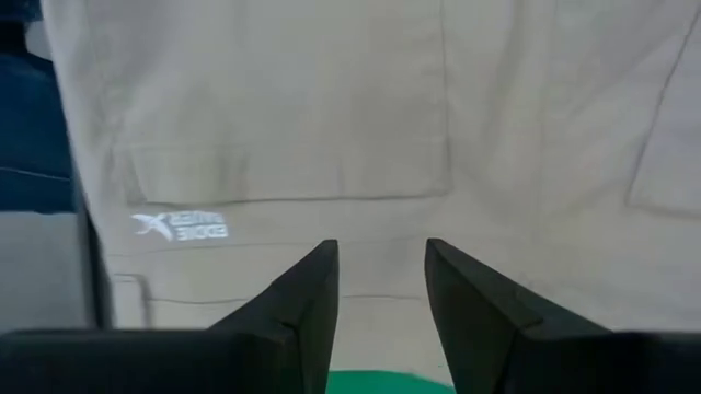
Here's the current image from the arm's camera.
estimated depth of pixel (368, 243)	18 cm.
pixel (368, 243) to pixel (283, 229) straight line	4 cm.
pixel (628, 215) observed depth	17 cm.
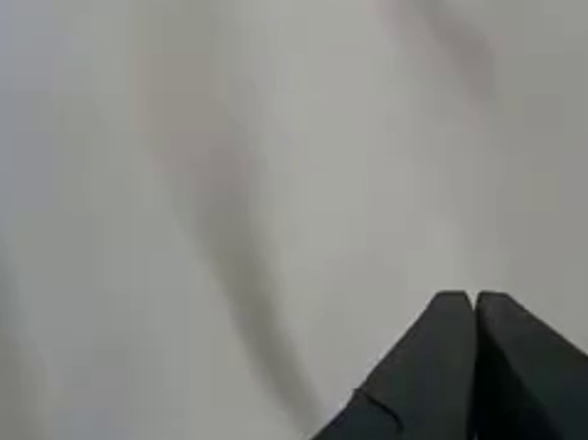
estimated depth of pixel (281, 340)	17 cm.
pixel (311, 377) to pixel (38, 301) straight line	6 cm.
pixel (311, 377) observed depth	17 cm.
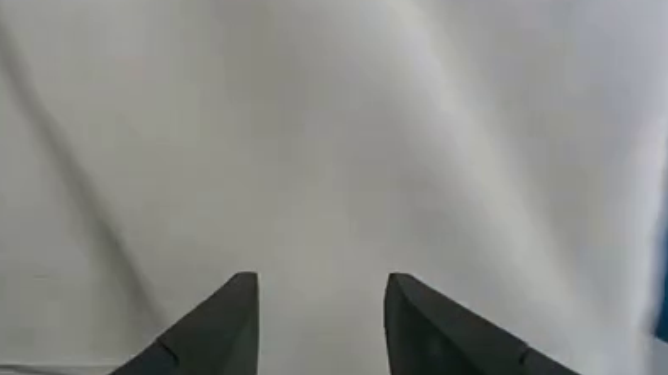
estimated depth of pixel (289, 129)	17 cm.
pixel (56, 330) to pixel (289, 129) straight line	9 cm.
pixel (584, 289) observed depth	22 cm.
